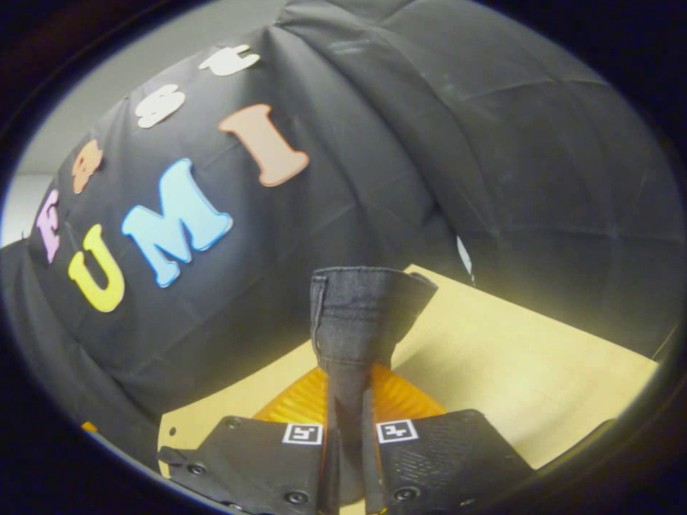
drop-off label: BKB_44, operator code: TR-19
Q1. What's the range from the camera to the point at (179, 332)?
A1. approx. 59.0 cm

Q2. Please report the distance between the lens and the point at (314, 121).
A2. approx. 62.0 cm

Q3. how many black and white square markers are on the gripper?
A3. There are two square markers on the gripper.

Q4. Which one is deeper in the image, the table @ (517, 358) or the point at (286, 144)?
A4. the point at (286, 144)

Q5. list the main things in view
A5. gripper, dark cloth, table, black backdrop, colored letters

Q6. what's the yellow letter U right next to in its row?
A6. The yellow U is next to the blue letter M.

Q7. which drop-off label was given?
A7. BKB_44

